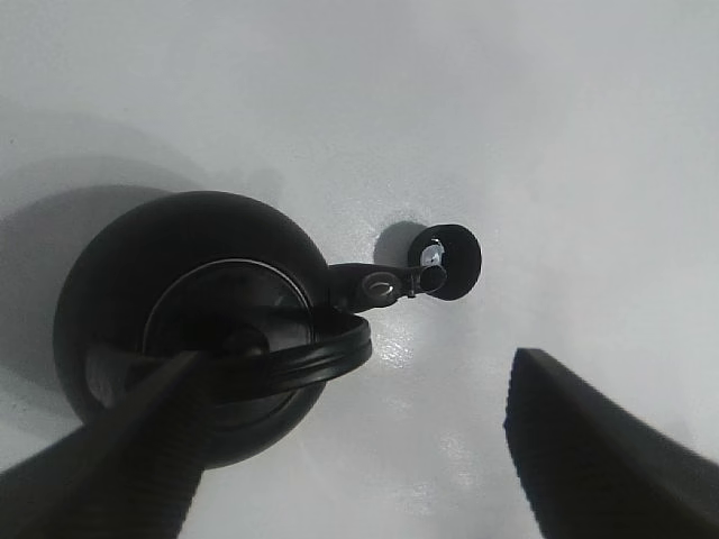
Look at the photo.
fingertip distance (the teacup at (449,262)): 249 mm.
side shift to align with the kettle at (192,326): Left: 63 mm.
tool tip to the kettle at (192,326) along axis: 90 mm.
